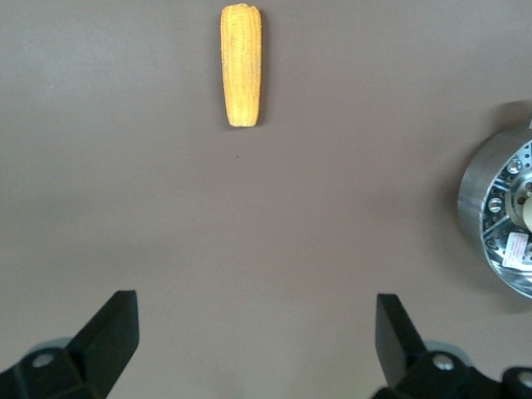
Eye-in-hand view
How much should the claw move across and up or down to aim at the corn located at 239,20 (centimetres)? Number only. Positive means right and up.
=> (-4.5, 18.6)
If we only count the gripper's forward direction, how far is the corn located at 239,20 from the fingertips (centimetres)? Number only.
=> 35.7
